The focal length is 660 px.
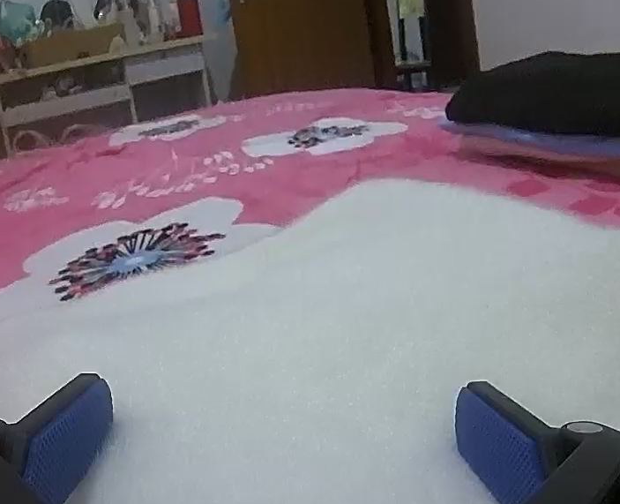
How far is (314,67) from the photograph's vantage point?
8.635 feet

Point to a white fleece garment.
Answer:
(369, 330)

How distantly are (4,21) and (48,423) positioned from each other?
8.150ft

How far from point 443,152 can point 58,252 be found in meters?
0.41

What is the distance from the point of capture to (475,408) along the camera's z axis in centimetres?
13.1

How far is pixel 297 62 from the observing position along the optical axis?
8.416ft

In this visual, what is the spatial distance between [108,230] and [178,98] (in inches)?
72.73

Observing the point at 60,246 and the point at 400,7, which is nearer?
the point at 60,246

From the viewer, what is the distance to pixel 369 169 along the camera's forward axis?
675 mm

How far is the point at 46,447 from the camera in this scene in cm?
10.5

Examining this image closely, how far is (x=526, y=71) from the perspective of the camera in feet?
2.08

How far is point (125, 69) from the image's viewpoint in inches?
86.64

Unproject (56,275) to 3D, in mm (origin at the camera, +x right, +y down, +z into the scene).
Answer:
(-201, 19, 498)

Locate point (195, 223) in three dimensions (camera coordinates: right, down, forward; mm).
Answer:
(-100, -25, 573)

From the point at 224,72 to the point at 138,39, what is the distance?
1.175 feet

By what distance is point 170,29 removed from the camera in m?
2.29

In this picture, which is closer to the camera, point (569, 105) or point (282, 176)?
point (569, 105)

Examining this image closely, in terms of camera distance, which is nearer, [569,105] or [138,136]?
[569,105]
